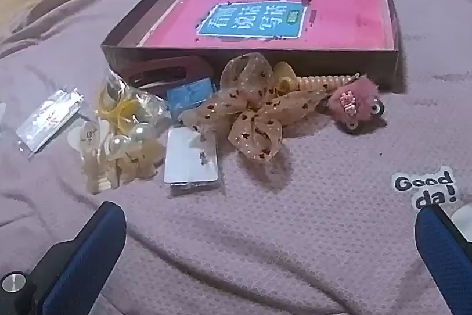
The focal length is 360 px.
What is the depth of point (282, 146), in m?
0.278
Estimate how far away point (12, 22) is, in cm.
50.3
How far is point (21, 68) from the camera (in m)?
0.411
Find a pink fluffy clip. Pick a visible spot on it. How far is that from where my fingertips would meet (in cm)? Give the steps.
Where the fingertips would meet: pixel (274, 206), depth ≈ 12.9 cm
Pink fluffy clip: pixel (353, 105), depth ≈ 27.1 cm
Ahead = object depth - fingertip depth = 27.1 - 12.9 = 14.2 cm
Right of the fingertips ≈ 6.2 cm
Down from the fingertips ≈ -3.9 cm
Distance = sqrt(ahead^2 + right^2 + down^2) = sqrt(14.2^2 + 6.2^2 + (-3.9)^2) = 16.0 cm
